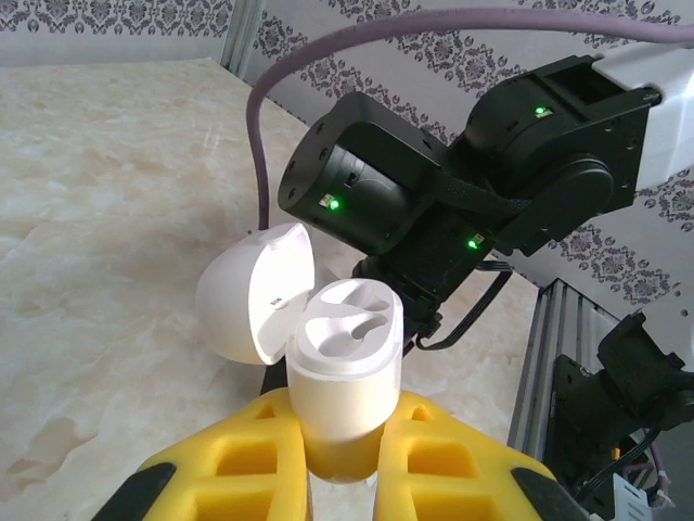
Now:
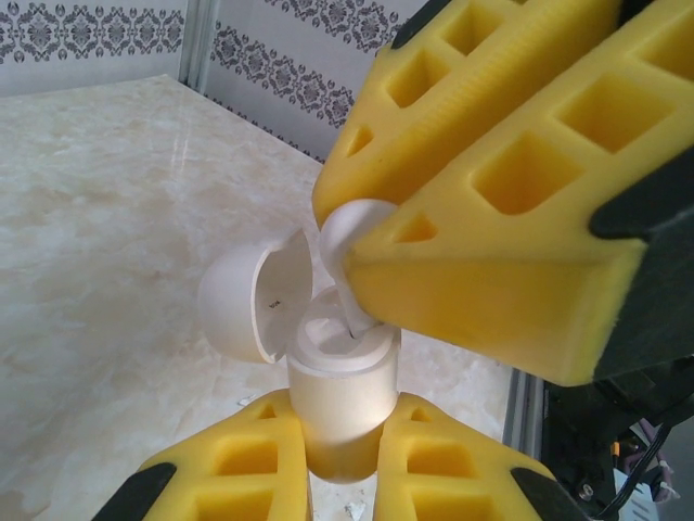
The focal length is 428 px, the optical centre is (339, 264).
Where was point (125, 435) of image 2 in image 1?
[164, 383]
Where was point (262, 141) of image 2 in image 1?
[298, 130]
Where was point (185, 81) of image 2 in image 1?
[227, 66]
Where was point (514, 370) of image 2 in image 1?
[524, 369]
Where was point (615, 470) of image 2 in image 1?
[615, 474]
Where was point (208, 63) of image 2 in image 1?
[251, 51]
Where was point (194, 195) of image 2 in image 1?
[232, 174]
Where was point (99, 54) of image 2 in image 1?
[151, 32]
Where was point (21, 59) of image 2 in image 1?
[81, 30]
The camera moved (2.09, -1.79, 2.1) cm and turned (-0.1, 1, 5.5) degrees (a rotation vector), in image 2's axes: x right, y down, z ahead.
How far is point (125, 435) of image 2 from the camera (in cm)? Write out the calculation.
In image 1: (164, 383)
Lens distortion: small
Corrected for the turn = (164, 383) rotated by (0.1, -1, -5.5) degrees = (168, 400)
Parallax in x = 168 - 125 = 43 px
Pixels from centre = 168 - 339 = -171 px
Depth = (focal length * move right - pixels from centre * move ahead) / parallax = (428 * 2.09 - (-171) * 2.1) / 43 = (894.52 - (-359.1)) / 43 = 1253.62 / 43 = 29.2 cm
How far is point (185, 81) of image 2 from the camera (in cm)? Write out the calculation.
In image 1: (227, 66)
Lens distortion: small
Corrected for the turn = (227, 66) rotated by (0.1, -1, -5.5) degrees = (200, 76)
Parallax in x = 200 - 185 = 15 px
Pixels from centre = 200 - 339 = -139 px
Depth = (focal length * move right - pixels from centre * move ahead) / parallax = (428 * 2.09 - (-139) * 2.1) / 15 = (894.52 - (-291.9)) / 15 = 1186.42 / 15 = 79.1 cm
